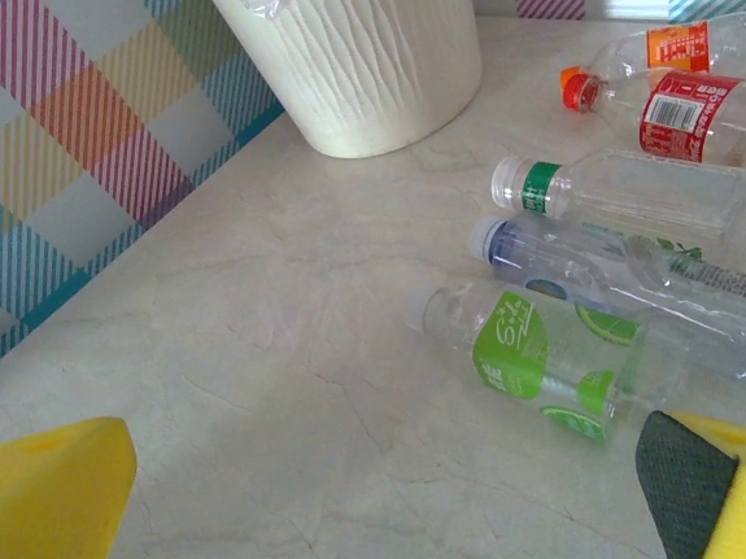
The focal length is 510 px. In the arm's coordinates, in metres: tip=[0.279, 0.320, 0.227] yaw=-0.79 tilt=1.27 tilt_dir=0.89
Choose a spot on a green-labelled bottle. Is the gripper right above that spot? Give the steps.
Green-labelled bottle: pixel (540, 359)
Spot straight below the gripper: below the picture
Offset right in the picture ≈ 0.031 m
Offset up in the picture ≈ 0.103 m
Picture right, in the arm's axes = (cos(yaw), sin(yaw)) = (cos(-0.79), sin(-0.79)) = (0.704, -0.710)
Picture up, in the arm's axes = (-sin(yaw), cos(yaw)) = (0.710, 0.704)
Move = offset right × picture right + offset up × picture up = 0.031 × (0.704, -0.710) + 0.103 × (0.710, 0.704) = (0.095, 0.051) m
Target = tip + move = (0.279, 0.320) + (0.095, 0.051) = (0.374, 0.371) m
Length of the move = √(0.095² + 0.051²) = 0.108 m
Lined up (within 0.02 m)? 0.108 ≥ 0.02, so no
